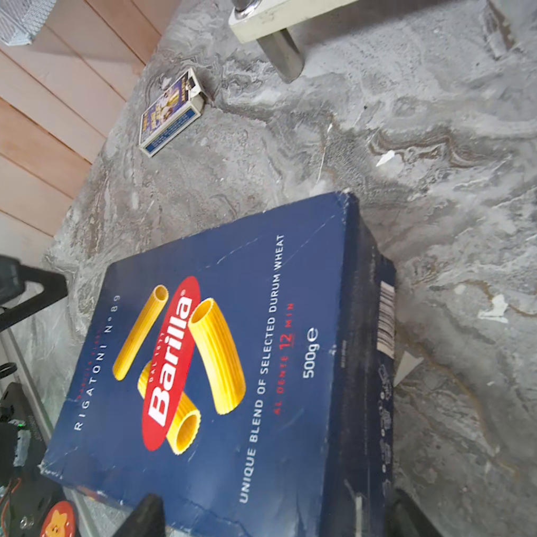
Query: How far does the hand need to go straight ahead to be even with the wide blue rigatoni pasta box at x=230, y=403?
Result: 58 mm.
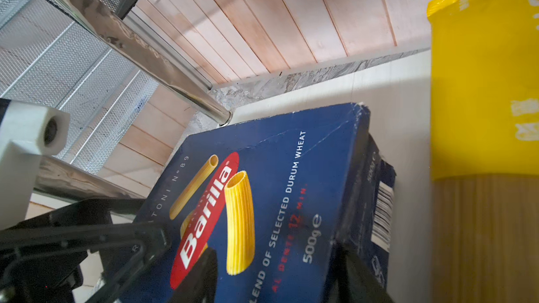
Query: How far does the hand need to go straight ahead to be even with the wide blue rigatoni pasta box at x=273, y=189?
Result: 33 mm.
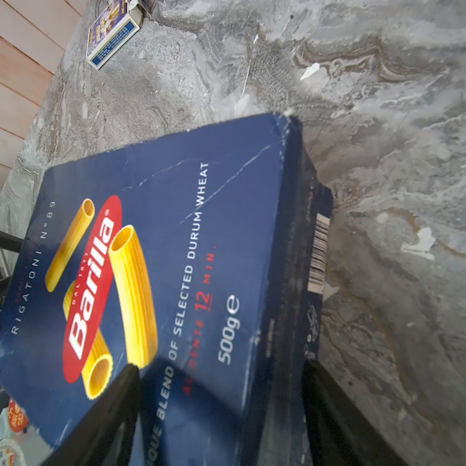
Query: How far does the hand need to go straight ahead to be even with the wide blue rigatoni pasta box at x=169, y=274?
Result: 20 mm.
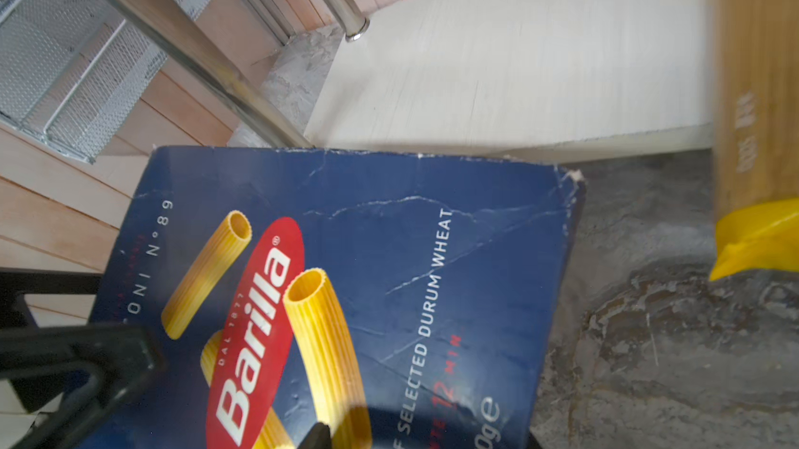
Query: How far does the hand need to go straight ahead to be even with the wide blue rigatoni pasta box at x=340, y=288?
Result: 28 mm.
